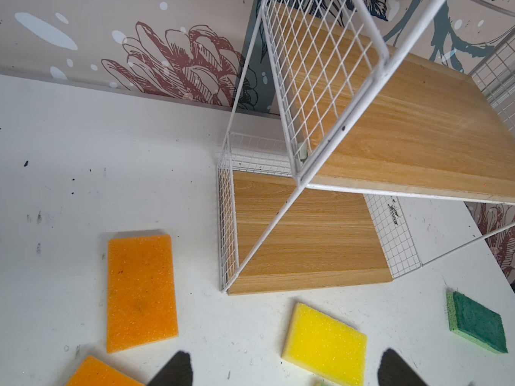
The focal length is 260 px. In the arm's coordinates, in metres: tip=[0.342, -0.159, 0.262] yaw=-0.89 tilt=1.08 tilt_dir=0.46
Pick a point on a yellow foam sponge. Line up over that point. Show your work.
Yellow foam sponge: pixel (324, 346)
Where the gripper would land: (195, 383)
Error right in the image ≈ 0.158 m
Error up in the image ≈ 0.041 m
Image right, in the arm's axes = (cos(yaw), sin(yaw)) = (cos(-0.89), sin(-0.89)) = (0.629, -0.777)
Image up, in the arm's axes = (-sin(yaw), cos(yaw)) = (0.777, 0.629)
Move = error right · image right + error up · image up = 0.158 · (0.629, -0.777) + 0.041 · (0.777, 0.629) = (0.131, -0.097) m
Goal = tip + move = (0.342, -0.159) + (0.131, -0.097) = (0.473, -0.256) m
Distance to move = √(0.131² + (-0.097)²) = 0.163 m
Lined up before the move (within 0.02 m)? 0.163 ≥ 0.02, so no
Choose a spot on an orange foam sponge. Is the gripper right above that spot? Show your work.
Orange foam sponge: pixel (142, 300)
Where the gripper would land: (195, 383)
Error right in the image ≈ -0.074 m
Error up in the image ≈ 0.074 m
Image right, in the arm's axes = (cos(yaw), sin(yaw)) = (cos(-0.89), sin(-0.89)) = (0.629, -0.777)
Image up, in the arm's axes = (-sin(yaw), cos(yaw)) = (0.777, 0.629)
Move = error right · image right + error up · image up = -0.074 · (0.629, -0.777) + 0.074 · (0.777, 0.629) = (0.011, 0.104) m
Goal = tip + move = (0.342, -0.159) + (0.011, 0.104) = (0.353, -0.055) m
Distance to move = √(0.011² + 0.104²) = 0.105 m
Lined up (within 0.02 m)? 0.105 ≥ 0.02, so no
